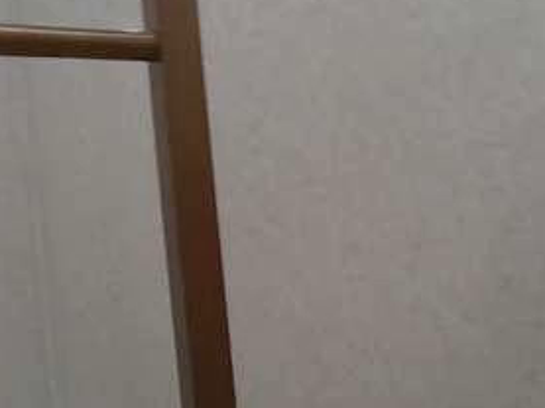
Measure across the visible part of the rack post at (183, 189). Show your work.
Actual span ~ 4.1 cm
Endpoints: (162, 192), (212, 187)
Span in pixels = sqrt((212 - 162)**2 + (192 - 187)**2) = 50 px
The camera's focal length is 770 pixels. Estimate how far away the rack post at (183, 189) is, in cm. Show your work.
Distance from the camera = focal length * actual span / span in pixels = 770 * 4.1 / 50 = 63.1 cm
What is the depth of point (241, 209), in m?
1.782
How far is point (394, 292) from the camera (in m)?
1.504
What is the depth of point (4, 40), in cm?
56.8
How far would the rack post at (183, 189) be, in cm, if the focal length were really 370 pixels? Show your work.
Distance from the camera = focal length * actual span / span in pixels = 370 * 4.1 / 50 = 30.3 cm
